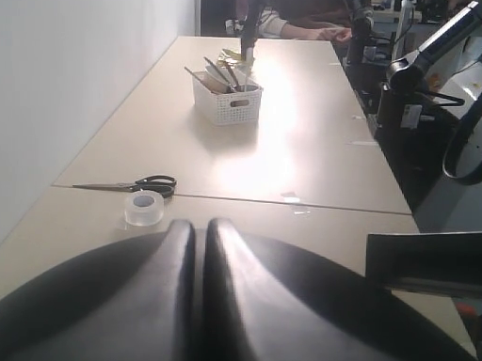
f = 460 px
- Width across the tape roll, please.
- about 6.1 centimeters
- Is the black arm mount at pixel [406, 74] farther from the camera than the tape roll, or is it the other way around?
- the black arm mount
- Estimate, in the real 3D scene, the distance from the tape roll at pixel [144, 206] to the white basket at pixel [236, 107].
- about 37.2 centimeters
